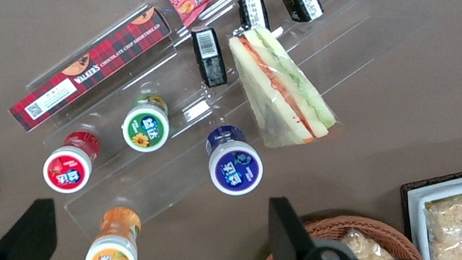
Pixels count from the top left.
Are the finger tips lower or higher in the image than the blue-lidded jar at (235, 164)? lower
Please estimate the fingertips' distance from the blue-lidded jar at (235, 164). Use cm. approximately 23.1 cm
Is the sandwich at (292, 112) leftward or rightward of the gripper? right
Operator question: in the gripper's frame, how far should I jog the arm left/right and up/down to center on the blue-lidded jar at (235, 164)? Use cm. right: 5.7 cm, then down: 6.6 cm
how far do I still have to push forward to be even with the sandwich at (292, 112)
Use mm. approximately 206 mm
